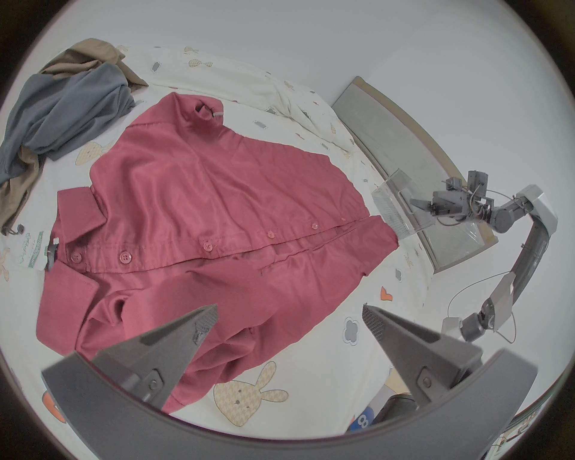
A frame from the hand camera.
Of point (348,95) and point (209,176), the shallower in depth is point (209,176).
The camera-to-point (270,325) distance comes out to 156 millimeters.
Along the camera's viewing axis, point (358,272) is 244 millimeters out.
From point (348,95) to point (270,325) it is 1538 millimeters.
